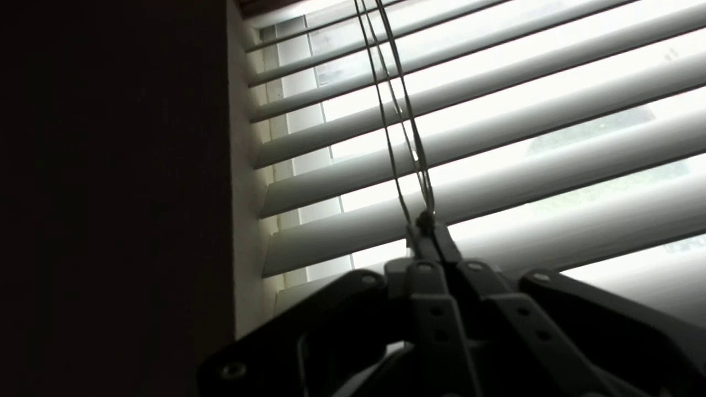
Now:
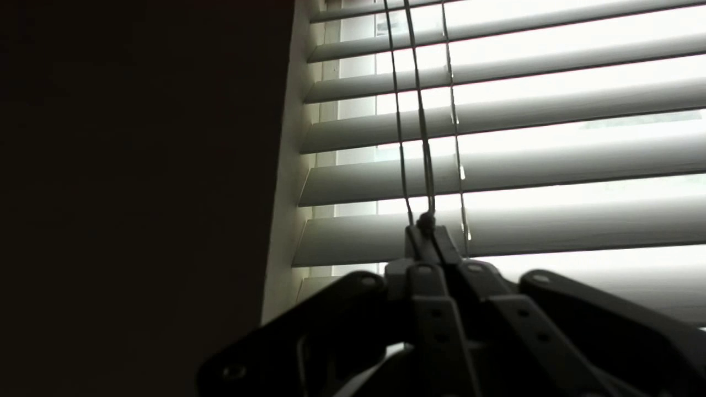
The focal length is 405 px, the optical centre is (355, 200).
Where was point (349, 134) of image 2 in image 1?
[304, 143]
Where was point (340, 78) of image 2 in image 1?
[285, 97]
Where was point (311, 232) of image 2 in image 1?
[279, 242]
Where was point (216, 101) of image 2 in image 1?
[161, 131]
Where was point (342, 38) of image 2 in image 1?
[281, 63]
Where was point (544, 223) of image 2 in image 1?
[505, 183]
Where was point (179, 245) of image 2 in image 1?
[138, 274]
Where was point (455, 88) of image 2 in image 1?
[395, 82]
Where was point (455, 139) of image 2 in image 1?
[404, 125]
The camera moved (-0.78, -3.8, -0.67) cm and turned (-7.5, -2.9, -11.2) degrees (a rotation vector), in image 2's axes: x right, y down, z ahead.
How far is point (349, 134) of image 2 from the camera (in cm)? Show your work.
In image 1: (304, 143)
Lens distortion: small
Without the rotation = (304, 143) rotated by (7.5, 2.9, 11.2) degrees = (341, 81)
Shift in y = 81 - 134 = -53 px
Pixels from centre = 81 - 200 = -119 px
Depth = (focal length * move down - pixels from centre * move ahead) / shift = (405 * (-3.8) - (-119) * (-0.67)) / (-53) = (-1539 - 79.73) / (-53) = -1618.73 / (-53) = 30.5 cm
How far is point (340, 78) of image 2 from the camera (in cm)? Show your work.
In image 1: (285, 97)
Lens distortion: small
Without the rotation = (285, 97) rotated by (7.5, 2.9, 11.2) degrees = (331, 29)
Shift in y = 29 - 78 = -49 px
Pixels from centre = 29 - 200 = -171 px
Depth = (focal length * move down - pixels from centre * move ahead) / shift = (405 * (-3.8) - (-171) * (-0.67)) / (-49) = (-1539 - 114.57) / (-49) = -1653.57 / (-49) = 33.7 cm
